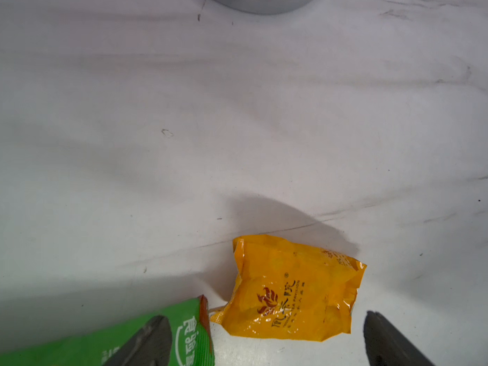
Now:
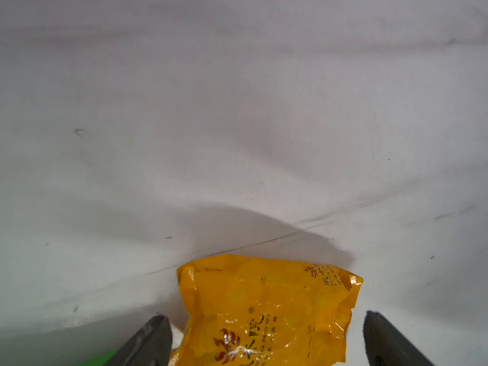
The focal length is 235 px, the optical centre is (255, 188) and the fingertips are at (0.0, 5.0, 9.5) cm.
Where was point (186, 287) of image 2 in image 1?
[237, 254]
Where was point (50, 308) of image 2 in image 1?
[126, 267]
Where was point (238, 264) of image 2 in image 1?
[275, 241]
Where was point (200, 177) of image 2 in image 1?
[246, 173]
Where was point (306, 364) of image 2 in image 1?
[321, 328]
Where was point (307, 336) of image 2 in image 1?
[323, 304]
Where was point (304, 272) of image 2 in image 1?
[322, 253]
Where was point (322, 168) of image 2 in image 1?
[337, 173]
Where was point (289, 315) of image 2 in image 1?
[313, 282]
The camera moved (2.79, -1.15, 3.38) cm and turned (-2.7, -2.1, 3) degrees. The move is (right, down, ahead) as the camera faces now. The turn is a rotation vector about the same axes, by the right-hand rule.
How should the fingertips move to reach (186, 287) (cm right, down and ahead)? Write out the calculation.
Match in image 1: (237, 254)
Lens distortion: small
Corrected for the turn = (237, 254) rotated by (2.7, 2.1, -3) degrees = (249, 243)
Parallax in x = 249 - 186 = 63 px
Pixels from centre = 249 - 255 = -6 px
Depth = (focal length * move right - pixels from centre * move ahead) / parallax = (235 * 2.79 - (-6) * 3.38) / 63 = (655.65 - (-20.28)) / 63 = 675.93 / 63 = 10.7 cm
Right of the camera ~ -3.2 cm
Down from the camera ~ 4.2 cm
Offset = (right, down, depth) - fingertips = (-3.2, 4.2, 10.7) - (0.0, 5.0, 9.5) = (-3.2, -0.8, 1.2) cm
Between the fingers? maybe
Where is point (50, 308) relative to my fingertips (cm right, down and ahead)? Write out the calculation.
Match in image 1: (126, 267)
Lens distortion: small
Corrected for the turn = (126, 267) rotated by (2.7, 2.1, -3) degrees = (143, 260)
Parallax in x = 143 - 50 = 93 px
Pixels from centre = 143 - 255 = -112 px
Depth = (focal length * move right - pixels from centre * move ahead) / parallax = (235 * 2.79 - (-112) * 3.38) / 93 = (655.65 - (-378.56)) / 93 = 1034.21 / 93 = 11.1 cm
Right of the camera ~ -9.7 cm
Down from the camera ~ 5.3 cm
Offset = (right, down, depth) - fingertips = (-9.7, 5.3, 11.1) - (0.0, 5.0, 9.5) = (-9.7, 0.3, 1.6) cm
Between the fingers? no
